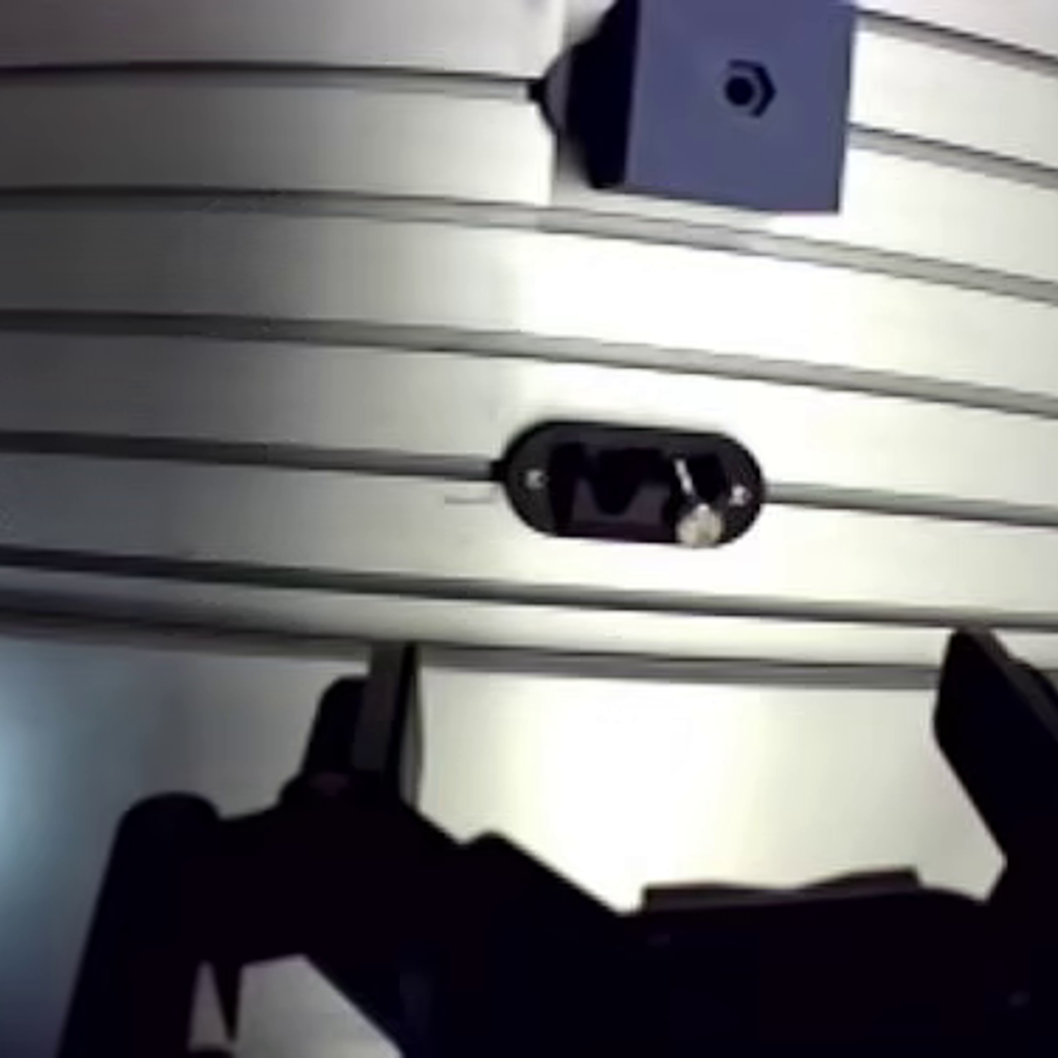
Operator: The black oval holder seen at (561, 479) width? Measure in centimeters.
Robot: 4.6 centimeters.
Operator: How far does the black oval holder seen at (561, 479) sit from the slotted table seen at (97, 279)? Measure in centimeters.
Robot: 19.9 centimeters.
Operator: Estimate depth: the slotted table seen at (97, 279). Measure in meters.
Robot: 0.396 meters.
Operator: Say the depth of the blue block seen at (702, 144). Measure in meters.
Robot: 0.327 meters.
